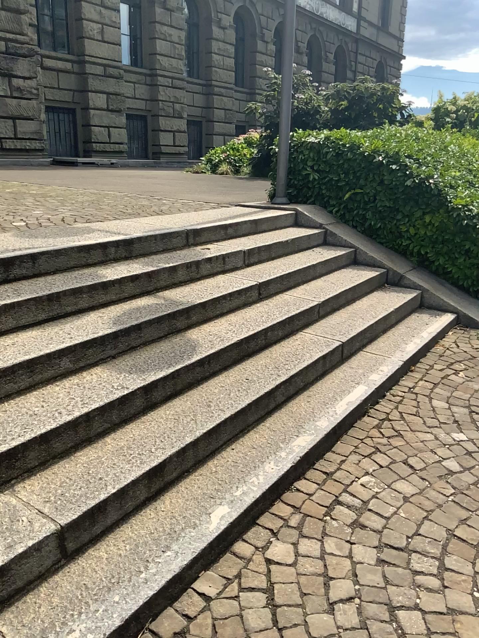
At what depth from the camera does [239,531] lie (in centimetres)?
197

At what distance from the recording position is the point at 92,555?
69.8 inches

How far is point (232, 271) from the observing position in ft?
12.3

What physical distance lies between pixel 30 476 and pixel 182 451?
1.87ft

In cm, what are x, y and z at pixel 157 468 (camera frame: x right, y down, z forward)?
(-31, 59, 201)

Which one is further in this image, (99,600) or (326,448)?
(326,448)

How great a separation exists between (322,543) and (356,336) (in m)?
1.69

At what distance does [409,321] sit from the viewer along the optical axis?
13.4 ft

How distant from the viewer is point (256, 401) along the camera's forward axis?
102 inches

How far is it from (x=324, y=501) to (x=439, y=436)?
2.98 ft

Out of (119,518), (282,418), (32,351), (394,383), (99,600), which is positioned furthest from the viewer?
(394,383)

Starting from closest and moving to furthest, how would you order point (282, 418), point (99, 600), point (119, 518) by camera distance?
point (99, 600)
point (119, 518)
point (282, 418)

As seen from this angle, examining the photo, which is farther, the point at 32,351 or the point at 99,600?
the point at 32,351

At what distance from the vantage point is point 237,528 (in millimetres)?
1957

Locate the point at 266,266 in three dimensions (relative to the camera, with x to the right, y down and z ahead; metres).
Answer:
(0.21, -0.34, 4.00)

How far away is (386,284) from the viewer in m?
4.51

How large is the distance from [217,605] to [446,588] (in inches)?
31.3

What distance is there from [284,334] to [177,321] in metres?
0.70

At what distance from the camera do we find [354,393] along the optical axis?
9.89ft

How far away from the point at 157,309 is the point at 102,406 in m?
0.87

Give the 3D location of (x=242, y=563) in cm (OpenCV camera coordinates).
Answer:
(1, 89, 188)

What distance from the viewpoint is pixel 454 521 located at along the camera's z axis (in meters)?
2.18
